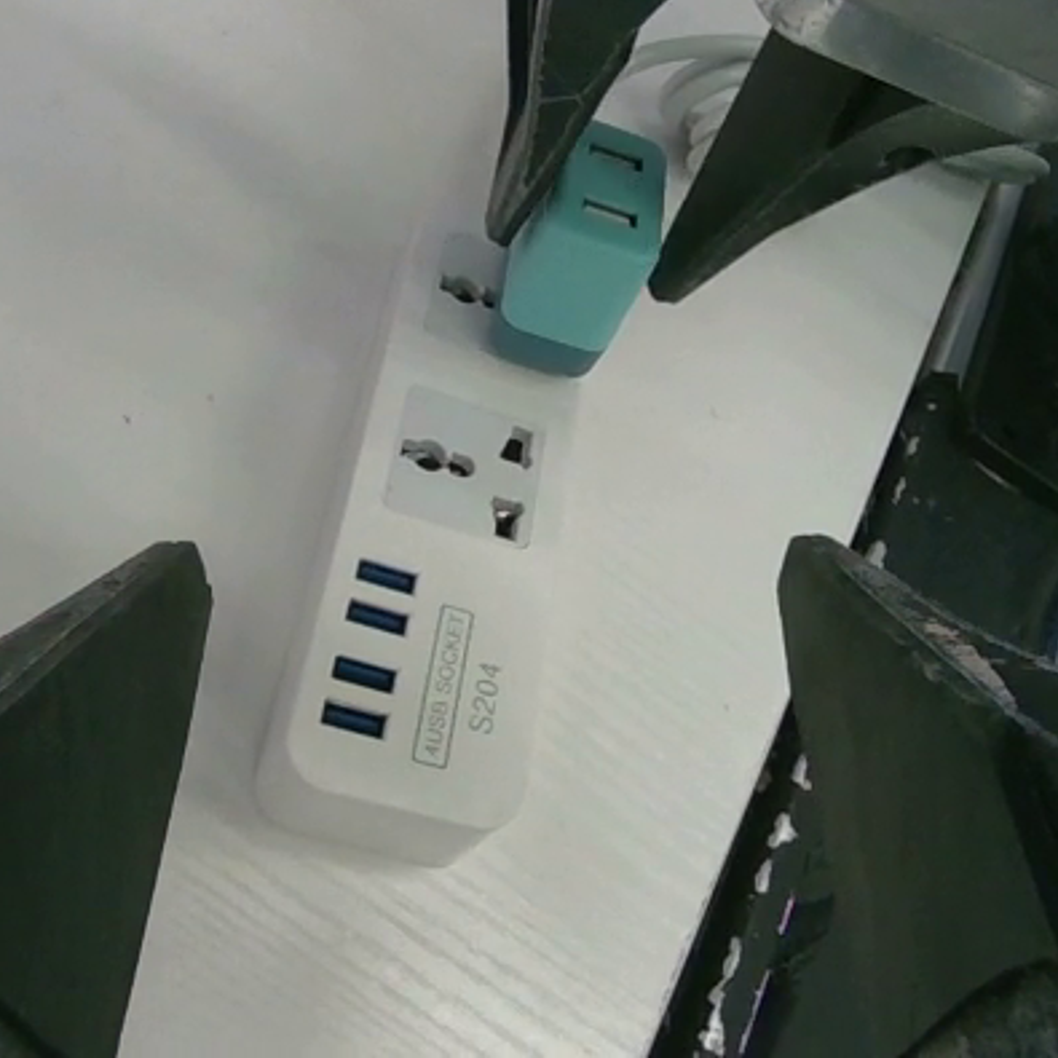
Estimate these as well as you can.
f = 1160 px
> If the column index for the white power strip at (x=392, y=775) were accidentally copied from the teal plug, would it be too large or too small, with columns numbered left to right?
too large
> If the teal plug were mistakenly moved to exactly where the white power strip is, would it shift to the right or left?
left
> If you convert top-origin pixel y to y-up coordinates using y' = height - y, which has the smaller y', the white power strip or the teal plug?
the white power strip
